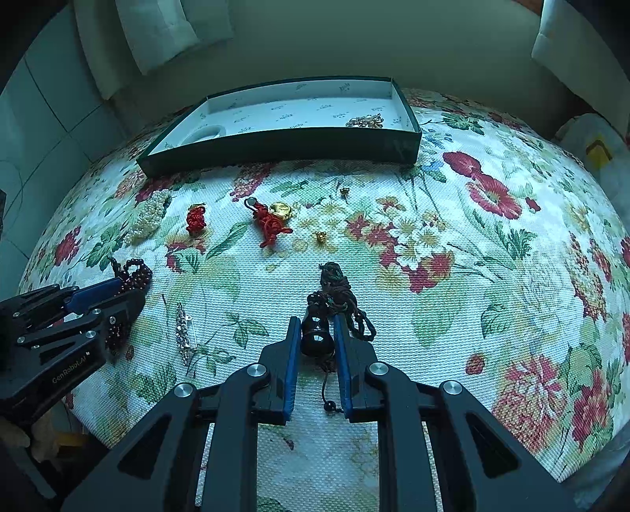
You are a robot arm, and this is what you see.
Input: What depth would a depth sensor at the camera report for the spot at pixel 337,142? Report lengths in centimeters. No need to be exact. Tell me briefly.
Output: The camera sees the spot at pixel 337,142 at a depth of 20 centimeters.
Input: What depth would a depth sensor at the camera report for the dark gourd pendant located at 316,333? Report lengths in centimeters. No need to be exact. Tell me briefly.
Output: The camera sees the dark gourd pendant located at 316,333 at a depth of 11 centimeters.
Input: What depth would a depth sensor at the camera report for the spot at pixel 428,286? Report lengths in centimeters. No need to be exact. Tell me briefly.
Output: The camera sees the spot at pixel 428,286 at a depth of 14 centimeters.
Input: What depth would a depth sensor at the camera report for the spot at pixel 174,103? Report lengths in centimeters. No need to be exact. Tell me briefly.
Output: The camera sees the spot at pixel 174,103 at a depth of 50 centimeters.
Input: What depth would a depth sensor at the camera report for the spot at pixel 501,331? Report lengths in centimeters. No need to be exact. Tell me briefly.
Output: The camera sees the spot at pixel 501,331 at a depth of 11 centimeters.
